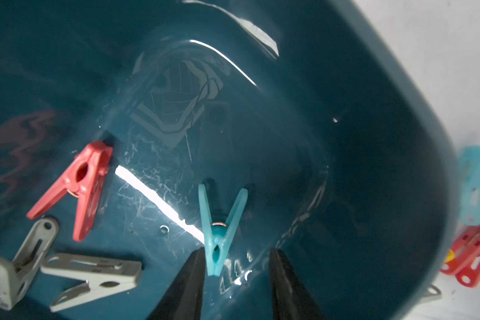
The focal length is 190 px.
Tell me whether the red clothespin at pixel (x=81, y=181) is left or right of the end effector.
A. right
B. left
B
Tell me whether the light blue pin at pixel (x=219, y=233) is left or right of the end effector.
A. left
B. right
A
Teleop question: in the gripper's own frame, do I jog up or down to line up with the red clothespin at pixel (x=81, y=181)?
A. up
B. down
A
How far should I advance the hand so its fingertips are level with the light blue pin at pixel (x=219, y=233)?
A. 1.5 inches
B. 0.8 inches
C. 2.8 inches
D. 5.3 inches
B
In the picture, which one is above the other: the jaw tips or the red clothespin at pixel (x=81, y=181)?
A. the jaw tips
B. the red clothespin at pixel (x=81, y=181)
B
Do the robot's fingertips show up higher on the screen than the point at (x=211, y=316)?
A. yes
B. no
A
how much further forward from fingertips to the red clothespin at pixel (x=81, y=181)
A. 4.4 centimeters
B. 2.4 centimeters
B
